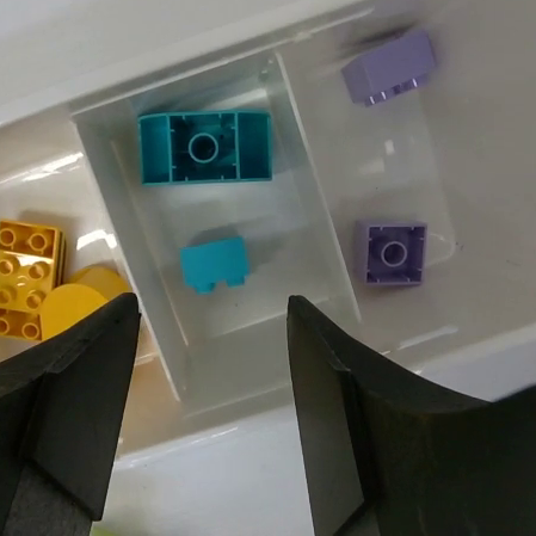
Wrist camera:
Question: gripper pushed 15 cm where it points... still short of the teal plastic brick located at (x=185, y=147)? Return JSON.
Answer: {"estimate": false}

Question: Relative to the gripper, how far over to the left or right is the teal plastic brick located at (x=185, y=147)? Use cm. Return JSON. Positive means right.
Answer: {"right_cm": -1.5}

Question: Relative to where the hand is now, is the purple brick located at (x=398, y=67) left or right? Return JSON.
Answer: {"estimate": "right"}

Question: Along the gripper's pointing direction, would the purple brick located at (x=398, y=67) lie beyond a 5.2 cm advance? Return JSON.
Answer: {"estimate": true}

